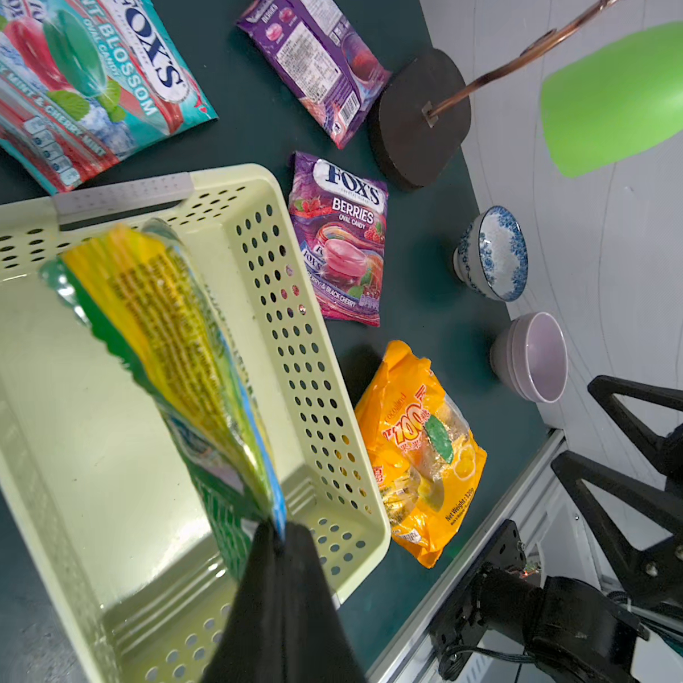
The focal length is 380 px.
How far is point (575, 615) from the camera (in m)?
0.383
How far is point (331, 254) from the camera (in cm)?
37.0
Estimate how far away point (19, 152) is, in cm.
24.6
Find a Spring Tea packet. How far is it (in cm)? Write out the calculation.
Location: (212, 428)
Edges: (97, 237), (283, 529)
Apparent size = √((283 − 97)² + (529 − 237)²) = 346 px
Actual size ≈ 7.2 cm
Depth = focal length × actual size ÷ apparent size = 380 × 7.2 ÷ 346 = 7.9 cm
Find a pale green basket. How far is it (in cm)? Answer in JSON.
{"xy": [91, 475], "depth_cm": 26.0}
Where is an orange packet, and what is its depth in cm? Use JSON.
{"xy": [428, 459], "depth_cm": 37.9}
